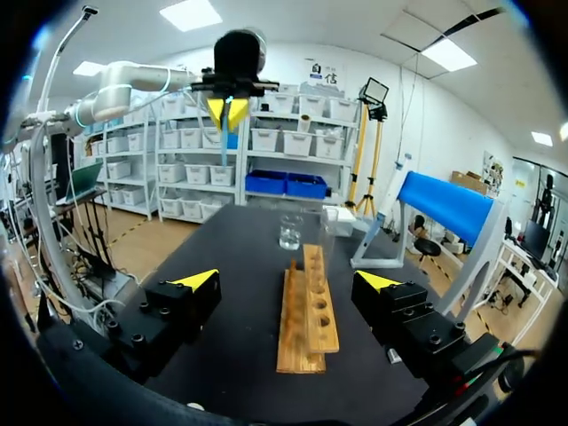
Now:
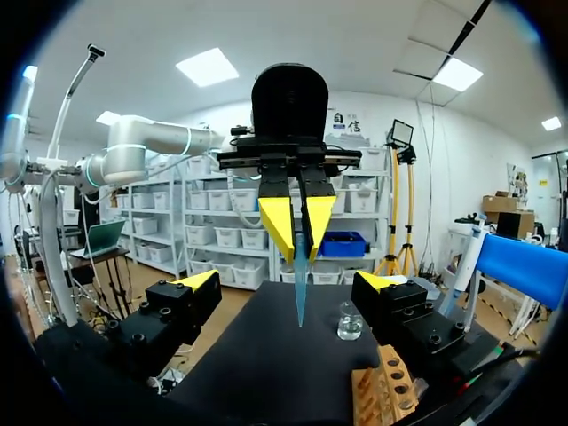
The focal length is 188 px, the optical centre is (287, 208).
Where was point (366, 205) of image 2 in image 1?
[331, 151]
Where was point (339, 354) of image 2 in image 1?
[277, 258]
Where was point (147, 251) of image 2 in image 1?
[121, 195]
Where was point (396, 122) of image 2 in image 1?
[371, 79]
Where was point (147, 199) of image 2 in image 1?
[122, 142]
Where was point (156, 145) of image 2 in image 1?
[141, 84]
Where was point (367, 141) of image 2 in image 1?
[342, 93]
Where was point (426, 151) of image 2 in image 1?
[400, 114]
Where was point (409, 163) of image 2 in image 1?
[379, 120]
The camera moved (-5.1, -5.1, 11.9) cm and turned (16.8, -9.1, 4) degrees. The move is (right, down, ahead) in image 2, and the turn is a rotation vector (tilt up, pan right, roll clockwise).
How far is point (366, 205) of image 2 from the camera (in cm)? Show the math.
Match in image 1: (331, 151)
Lens distortion: small
With the camera's turn undone = (331, 151) rotated by (-16.8, 9.1, -4) degrees = (359, 203)
Disparity in x = 359 − 366 = -7 px, too small to triangulate
Depth by eye ≈ 170.8 cm
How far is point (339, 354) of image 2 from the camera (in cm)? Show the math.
Match in image 1: (277, 258)
Lens distortion: too large to triangulate
Depth by eye ≈ 30.0 cm
